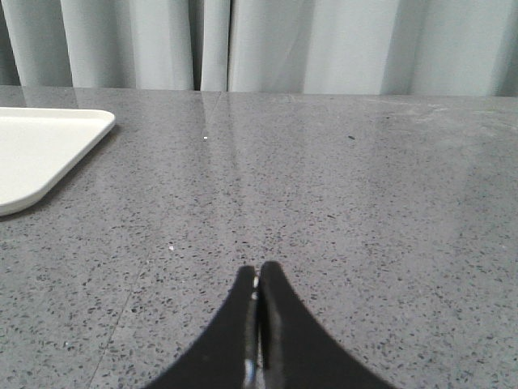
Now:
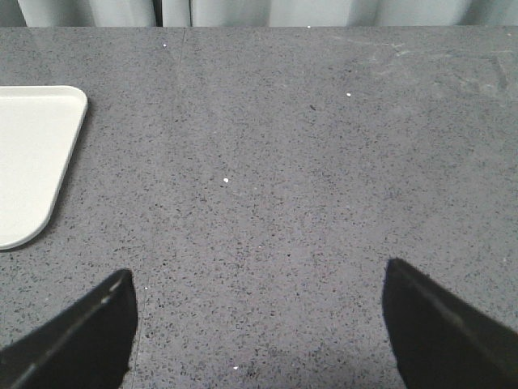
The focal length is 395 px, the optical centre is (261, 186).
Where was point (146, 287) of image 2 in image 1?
[143, 261]
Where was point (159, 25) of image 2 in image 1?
[197, 89]
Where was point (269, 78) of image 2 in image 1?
[304, 119]
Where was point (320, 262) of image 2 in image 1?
[376, 251]
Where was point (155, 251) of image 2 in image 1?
[162, 231]
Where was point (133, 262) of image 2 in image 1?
[133, 239]
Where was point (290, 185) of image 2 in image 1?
[331, 188]
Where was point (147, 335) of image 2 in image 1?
[134, 310]
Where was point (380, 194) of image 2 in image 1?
[443, 198]
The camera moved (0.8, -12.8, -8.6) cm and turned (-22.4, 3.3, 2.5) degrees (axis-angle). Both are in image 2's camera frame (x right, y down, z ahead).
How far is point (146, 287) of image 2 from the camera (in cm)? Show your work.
Same point in image 1: (143, 261)
Lens distortion: small
Corrected for the turn = (143, 261) rotated by (22.4, -3.3, -2.5) degrees = (117, 110)
Parallax in y = 110 − 287 = -177 px
Pixels from centre = 110 − 186 = -76 px
Depth = (focal length × move down − pixels from centre × move ahead) ÷ parallax = (395 × (-12.8) − (-76) × (-8.6)) ÷ (-177) = (-5056 − 653.6) ÷ (-177) = -5709.6 ÷ (-177) = 32.3 cm
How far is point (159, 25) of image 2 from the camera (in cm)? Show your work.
Same point in image 1: (197, 89)
Lens distortion: small
Corrected for the turn = (197, 89) rotated by (22.4, -3.3, -2.5) degrees = (149, -101)
Parallax in y = -101 − 25 = -126 px
Pixels from centre = -101 − 186 = -287 px
Depth = (focal length × move down − pixels from centre × move ahead) ÷ parallax = (395 × (-12.8) − (-287) × (-8.6)) ÷ (-126) = (-5056 − 2468.2) ÷ (-126) = -7524.2 ÷ (-126) = 59.7 cm
